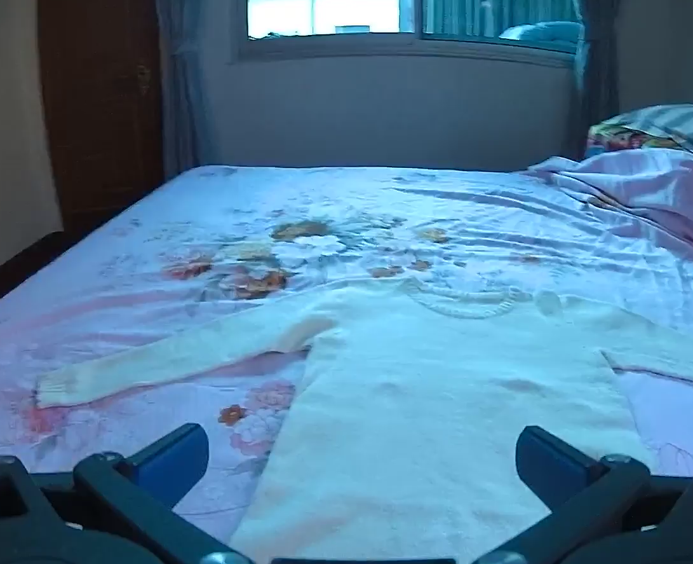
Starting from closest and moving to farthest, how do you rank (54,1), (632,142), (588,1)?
(632,142)
(588,1)
(54,1)

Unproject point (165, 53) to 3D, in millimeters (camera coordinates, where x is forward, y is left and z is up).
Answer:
(1959, 868, 1104)

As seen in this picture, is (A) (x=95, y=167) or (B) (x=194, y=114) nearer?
(B) (x=194, y=114)

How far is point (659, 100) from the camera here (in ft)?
5.802

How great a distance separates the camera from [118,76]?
85.01 inches

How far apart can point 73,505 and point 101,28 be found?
2777mm

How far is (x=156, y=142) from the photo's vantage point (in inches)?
88.61

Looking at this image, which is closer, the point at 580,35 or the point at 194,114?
the point at 580,35

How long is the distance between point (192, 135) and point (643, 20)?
2231mm

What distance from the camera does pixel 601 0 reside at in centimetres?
163.3

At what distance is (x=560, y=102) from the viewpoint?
1.922m

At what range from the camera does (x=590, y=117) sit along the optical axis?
182.8cm

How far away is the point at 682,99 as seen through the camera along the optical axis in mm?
1706

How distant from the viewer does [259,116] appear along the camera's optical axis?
2180mm

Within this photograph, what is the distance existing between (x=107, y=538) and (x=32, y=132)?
117.74 inches

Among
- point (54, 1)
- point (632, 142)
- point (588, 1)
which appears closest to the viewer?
point (632, 142)

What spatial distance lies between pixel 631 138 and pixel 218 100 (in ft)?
6.041

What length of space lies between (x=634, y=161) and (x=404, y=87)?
49.24 inches

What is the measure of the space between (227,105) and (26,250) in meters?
1.408

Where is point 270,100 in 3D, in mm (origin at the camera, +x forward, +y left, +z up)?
(2152, 368, 880)

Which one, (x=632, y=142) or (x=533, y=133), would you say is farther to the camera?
(x=533, y=133)

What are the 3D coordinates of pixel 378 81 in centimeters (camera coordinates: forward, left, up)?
(206.0, -14.3, 93.6)

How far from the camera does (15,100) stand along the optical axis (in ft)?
6.822
